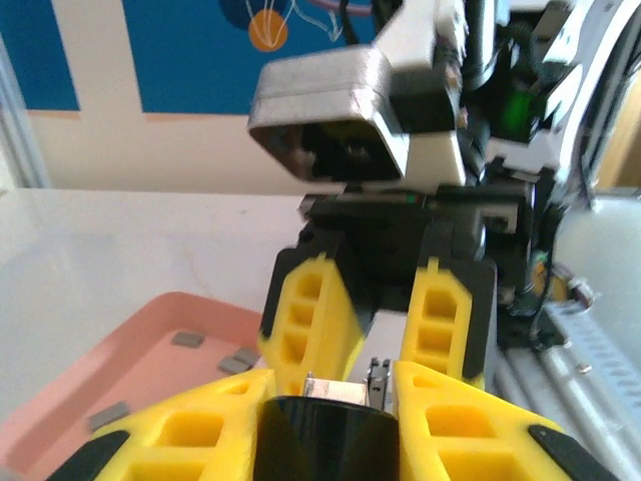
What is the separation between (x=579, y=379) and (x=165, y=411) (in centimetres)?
39.6

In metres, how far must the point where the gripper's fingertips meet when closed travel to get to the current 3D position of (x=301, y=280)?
0.06

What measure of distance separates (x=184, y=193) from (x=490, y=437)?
696mm

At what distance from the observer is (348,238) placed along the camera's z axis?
0.541 feet

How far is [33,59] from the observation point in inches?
25.91

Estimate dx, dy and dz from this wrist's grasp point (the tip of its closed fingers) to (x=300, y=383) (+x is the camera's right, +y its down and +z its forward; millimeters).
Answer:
(-8, 14, 42)

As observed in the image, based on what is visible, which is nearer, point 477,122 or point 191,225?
point 477,122

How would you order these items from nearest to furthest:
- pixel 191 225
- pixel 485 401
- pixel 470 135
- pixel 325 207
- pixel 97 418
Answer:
pixel 485 401
pixel 325 207
pixel 470 135
pixel 97 418
pixel 191 225

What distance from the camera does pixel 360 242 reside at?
0.548ft

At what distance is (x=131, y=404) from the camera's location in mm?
314

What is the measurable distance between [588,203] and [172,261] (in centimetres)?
68.6

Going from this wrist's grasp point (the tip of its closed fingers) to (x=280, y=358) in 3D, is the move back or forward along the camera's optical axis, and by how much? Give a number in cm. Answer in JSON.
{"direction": "forward", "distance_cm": 5.0}

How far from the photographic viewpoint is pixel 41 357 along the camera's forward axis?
359 millimetres

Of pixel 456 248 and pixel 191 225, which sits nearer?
pixel 456 248

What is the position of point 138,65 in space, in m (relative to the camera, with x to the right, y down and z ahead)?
(-0.308, -0.294, 0.659)

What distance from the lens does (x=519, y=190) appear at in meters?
0.15

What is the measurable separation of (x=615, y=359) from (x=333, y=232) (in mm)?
367

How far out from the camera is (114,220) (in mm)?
601

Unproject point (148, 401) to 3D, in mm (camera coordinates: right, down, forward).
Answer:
(-140, 131, 318)

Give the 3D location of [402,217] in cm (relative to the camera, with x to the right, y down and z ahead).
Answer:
(3.1, -0.8, 15.1)

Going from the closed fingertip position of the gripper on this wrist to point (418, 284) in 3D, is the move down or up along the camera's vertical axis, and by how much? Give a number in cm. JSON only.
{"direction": "up", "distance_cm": 2.0}

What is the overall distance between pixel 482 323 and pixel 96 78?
76.3cm

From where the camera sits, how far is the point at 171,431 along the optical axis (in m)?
0.07

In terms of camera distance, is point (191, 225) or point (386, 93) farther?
point (191, 225)

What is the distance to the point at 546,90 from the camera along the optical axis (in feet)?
0.71

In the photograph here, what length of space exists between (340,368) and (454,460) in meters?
0.10

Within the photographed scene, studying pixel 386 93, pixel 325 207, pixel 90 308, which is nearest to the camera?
pixel 386 93
